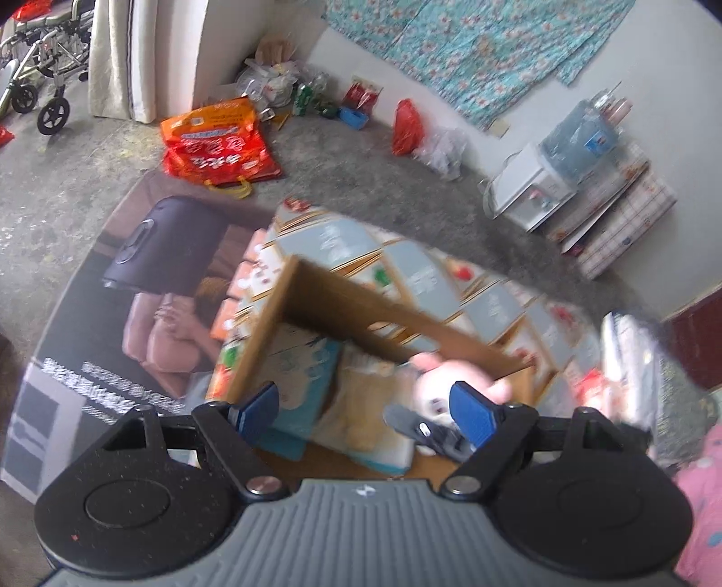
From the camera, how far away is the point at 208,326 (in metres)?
0.392

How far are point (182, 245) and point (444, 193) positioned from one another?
128.4 cm

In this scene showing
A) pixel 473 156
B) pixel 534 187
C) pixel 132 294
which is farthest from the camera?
pixel 473 156

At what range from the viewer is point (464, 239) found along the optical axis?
53.20 inches

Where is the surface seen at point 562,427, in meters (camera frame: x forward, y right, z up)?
(0.083, 0.058, -0.034)

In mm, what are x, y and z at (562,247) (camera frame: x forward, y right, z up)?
(1732, 1169, 370)

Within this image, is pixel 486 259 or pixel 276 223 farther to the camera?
pixel 486 259

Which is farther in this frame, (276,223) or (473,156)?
(473,156)

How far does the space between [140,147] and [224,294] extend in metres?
0.988

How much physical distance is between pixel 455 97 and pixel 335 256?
53.32 inches

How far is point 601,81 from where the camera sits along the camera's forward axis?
100.8 cm

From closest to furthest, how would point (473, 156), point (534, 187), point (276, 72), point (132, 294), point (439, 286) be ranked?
point (132, 294) < point (439, 286) < point (276, 72) < point (534, 187) < point (473, 156)

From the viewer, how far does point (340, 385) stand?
13.72 inches

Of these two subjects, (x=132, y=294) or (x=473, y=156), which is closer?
(x=132, y=294)

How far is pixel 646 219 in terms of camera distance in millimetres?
1293

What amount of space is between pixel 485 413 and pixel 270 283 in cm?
34.7

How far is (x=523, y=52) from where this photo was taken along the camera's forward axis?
1043 mm

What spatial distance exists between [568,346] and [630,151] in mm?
1330

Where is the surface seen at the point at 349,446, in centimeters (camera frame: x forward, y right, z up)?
(33.0, -1.5, -14.1)

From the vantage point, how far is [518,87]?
118.2 centimetres

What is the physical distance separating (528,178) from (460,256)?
582 millimetres

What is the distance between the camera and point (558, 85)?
1115 mm

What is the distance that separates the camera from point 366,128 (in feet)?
4.827
